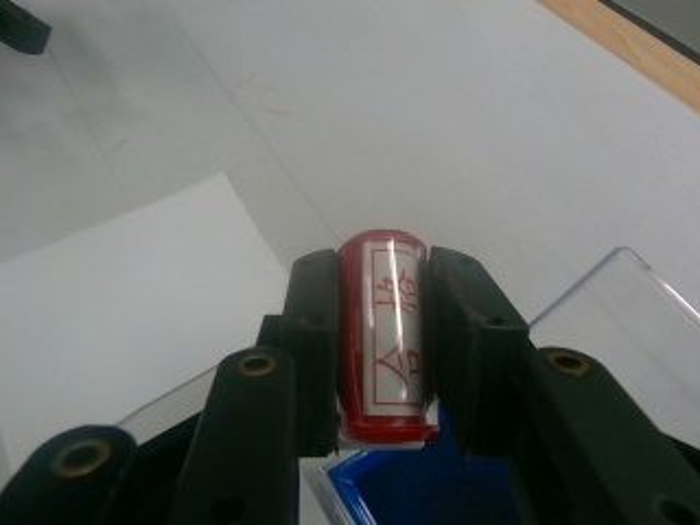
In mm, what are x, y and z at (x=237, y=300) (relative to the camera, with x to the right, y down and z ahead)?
(-57, 19, 240)

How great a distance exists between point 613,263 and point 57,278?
0.303 metres

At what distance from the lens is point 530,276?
266mm

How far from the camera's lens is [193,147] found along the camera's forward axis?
29.6 centimetres

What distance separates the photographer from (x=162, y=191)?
275 mm

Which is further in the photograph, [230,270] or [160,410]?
[230,270]

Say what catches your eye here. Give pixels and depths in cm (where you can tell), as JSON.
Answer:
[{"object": "red stamp", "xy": [381, 329], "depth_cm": 9.0}, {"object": "clear open case", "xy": [644, 329]}]

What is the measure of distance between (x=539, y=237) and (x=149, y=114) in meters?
0.257

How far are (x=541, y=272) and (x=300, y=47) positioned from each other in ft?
0.797

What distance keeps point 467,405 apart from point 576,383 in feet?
0.057

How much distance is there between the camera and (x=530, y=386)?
0.227 feet

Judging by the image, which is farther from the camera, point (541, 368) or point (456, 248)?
point (456, 248)

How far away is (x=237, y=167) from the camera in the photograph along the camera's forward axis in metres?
0.290

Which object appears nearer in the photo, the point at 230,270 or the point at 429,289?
the point at 429,289

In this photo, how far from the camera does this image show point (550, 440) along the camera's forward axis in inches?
2.42

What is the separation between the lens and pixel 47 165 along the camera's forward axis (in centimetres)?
27.7

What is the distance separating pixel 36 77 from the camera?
317mm

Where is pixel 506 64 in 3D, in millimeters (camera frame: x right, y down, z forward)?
(123, -156, 375)
